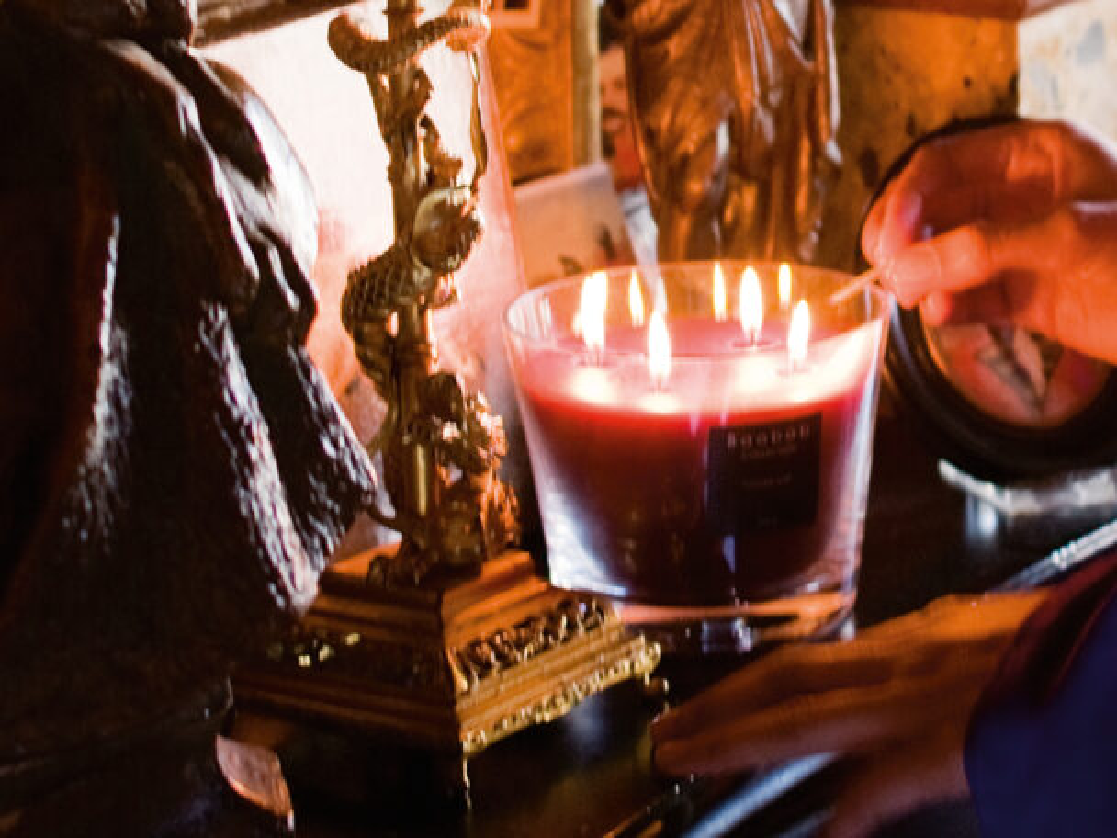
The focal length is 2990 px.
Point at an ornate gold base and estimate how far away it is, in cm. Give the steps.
Pixel: (443, 658)
Edges: (236, 675), (649, 644)
Apparent span = √((649 - 236)² + (675 - 644)²) = 414 px
Actual span ≈ 16.3 cm
Depth = focal length · actual span / apparent span = 2990 · 16.3 / 414 = 117.7 cm
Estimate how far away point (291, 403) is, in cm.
115.7
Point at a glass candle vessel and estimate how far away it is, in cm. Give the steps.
Pixel: (702, 441)
Edges: (642, 271), (774, 638)
Apparent span = √((774 - 642)² + (638 - 271)²) = 390 px
Actual span ≈ 17.3 cm
Depth = focal length · actual span / apparent span = 2990 · 17.3 / 390 = 132.6 cm
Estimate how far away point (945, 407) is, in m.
1.576
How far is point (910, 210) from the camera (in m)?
1.482
